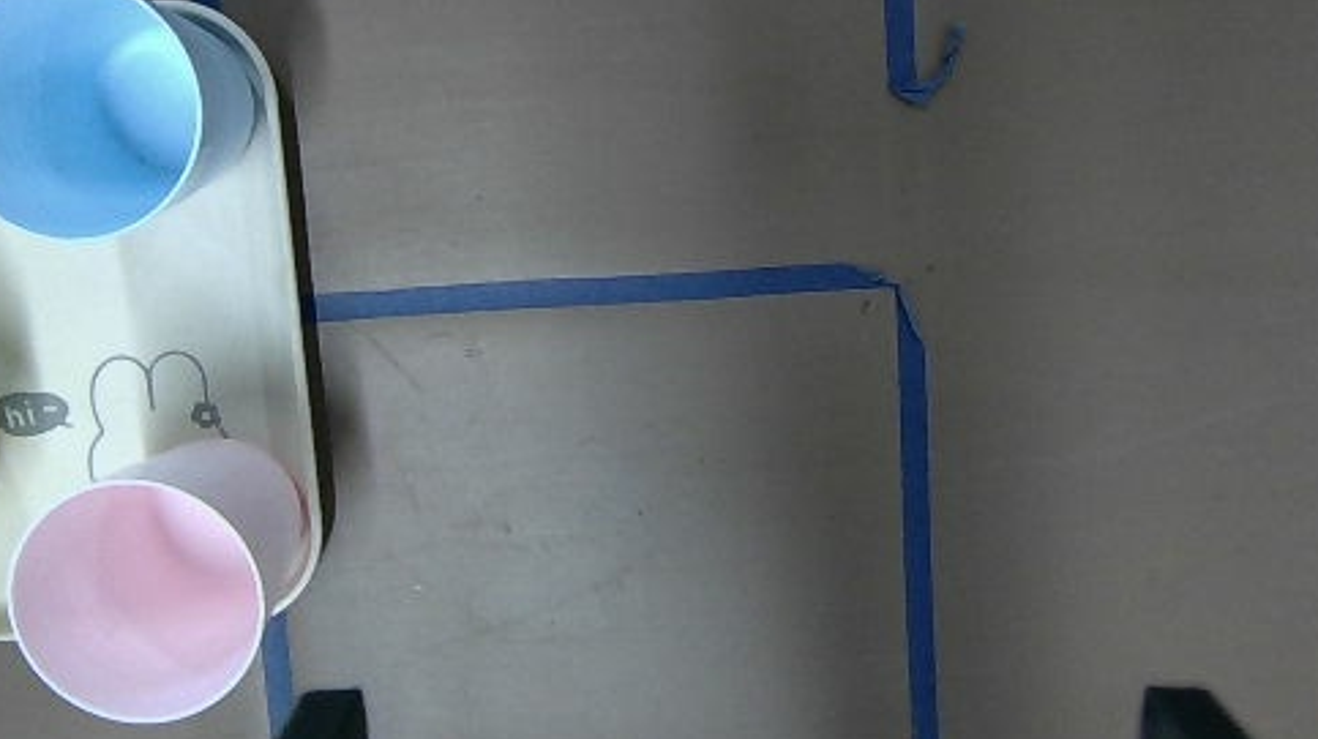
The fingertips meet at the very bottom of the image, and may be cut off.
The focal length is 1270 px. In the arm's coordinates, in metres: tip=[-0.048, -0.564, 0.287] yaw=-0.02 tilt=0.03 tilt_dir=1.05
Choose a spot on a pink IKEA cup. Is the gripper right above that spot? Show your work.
Pink IKEA cup: at (148, 579)
Spot straight below the gripper: (695, 348)
Offset right in the image ≈ -0.195 m
Offset up in the image ≈ -0.075 m
Image right, in the arm's axes = (cos(yaw), sin(yaw)) = (cos(-0.02), sin(-0.02)) = (1.000, -0.020)
Image up, in the arm's axes = (-sin(yaw), cos(yaw)) = (0.020, 1.000)
Move = offset right × image right + offset up × image up = -0.195 × (1.000, -0.020) + (-0.075) × (0.020, 1.000) = (-0.197, -0.071) m
New position = tip + move = (-0.048, -0.564) + (-0.197, -0.071) = (-0.245, -0.635) m
Distance to move = √((-0.197)² + (-0.071)²) = 0.209 m
Lined up (within 0.02 m)? 0.209 ≥ 0.02, so no
